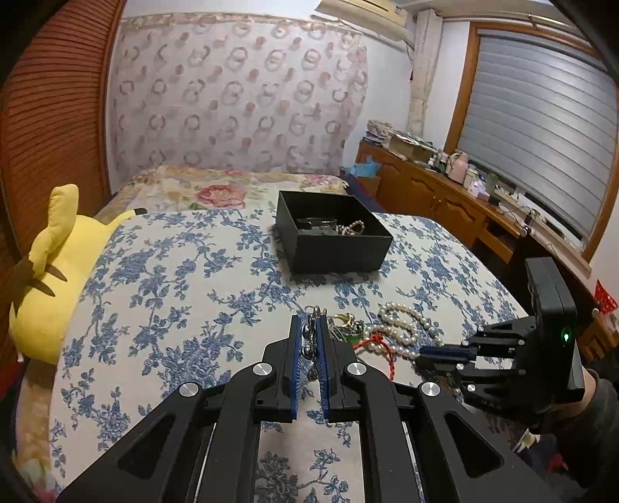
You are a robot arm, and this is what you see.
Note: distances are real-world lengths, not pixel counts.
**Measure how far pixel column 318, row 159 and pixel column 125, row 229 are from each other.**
212.4 cm

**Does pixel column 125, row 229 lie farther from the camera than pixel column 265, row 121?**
Nope

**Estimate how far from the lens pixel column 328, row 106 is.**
183.0 cm

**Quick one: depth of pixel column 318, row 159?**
215.3 cm

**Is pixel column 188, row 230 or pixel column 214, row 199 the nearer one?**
Pixel column 188, row 230

